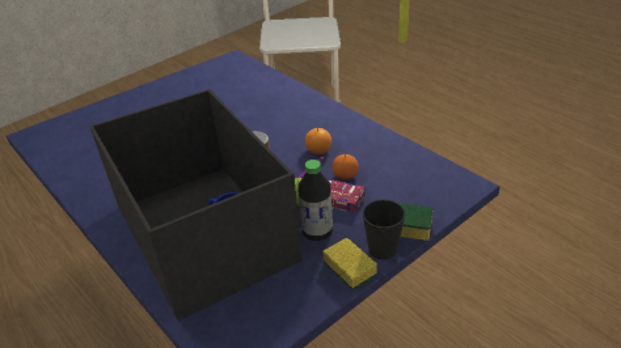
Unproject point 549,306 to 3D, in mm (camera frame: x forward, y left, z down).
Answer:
(2064, -919, 512)

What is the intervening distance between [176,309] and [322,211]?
32.9 centimetres

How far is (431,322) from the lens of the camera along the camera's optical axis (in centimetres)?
204.7

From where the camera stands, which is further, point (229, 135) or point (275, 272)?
point (229, 135)

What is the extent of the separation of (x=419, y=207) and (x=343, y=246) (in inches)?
7.67

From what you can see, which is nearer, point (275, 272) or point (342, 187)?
point (275, 272)

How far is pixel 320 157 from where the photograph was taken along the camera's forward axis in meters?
1.36

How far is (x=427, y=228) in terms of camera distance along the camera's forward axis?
1.10 metres

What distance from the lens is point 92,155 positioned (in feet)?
4.76

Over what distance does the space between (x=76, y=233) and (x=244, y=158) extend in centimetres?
169.9

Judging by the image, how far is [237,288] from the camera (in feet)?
3.43

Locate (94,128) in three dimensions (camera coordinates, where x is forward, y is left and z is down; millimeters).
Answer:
(1143, 436, -91)

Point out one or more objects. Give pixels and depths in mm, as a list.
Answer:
- cup (383, 236): 1040 mm
- sponge (350, 263): 1045 mm
- bottle (315, 203): 1084 mm

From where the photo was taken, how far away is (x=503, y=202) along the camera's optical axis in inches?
100.67

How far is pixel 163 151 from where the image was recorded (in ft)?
4.10

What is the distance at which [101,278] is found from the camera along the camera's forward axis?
2.34 metres

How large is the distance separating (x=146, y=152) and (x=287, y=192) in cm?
40.9
